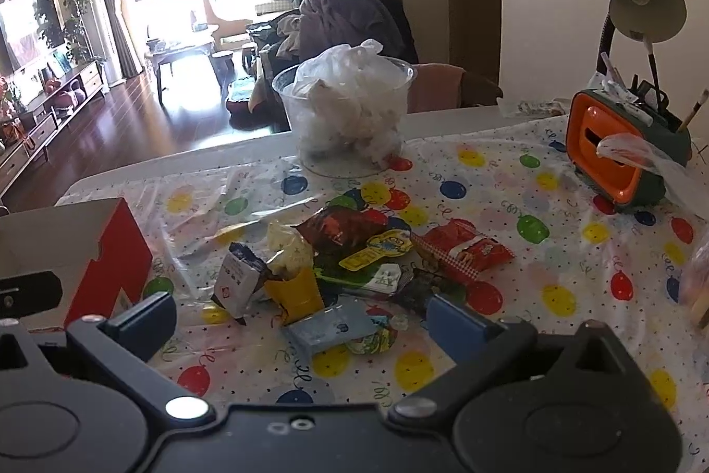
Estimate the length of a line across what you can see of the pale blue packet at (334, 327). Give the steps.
Actual span ≈ 8.1 cm
Endpoints: (295, 348), (366, 311)
Apparent span = √((366 − 295)² + (348 − 311)²) = 80 px
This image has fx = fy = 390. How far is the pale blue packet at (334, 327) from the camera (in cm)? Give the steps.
Depth = focal length × actual span / apparent span = 390 × 8.1 / 80 = 39.5 cm
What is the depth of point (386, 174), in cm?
60.7
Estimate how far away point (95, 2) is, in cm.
364.8
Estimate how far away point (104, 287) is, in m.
0.380
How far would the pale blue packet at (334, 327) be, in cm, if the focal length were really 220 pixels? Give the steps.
Depth = focal length × actual span / apparent span = 220 × 8.1 / 80 = 22.3 cm
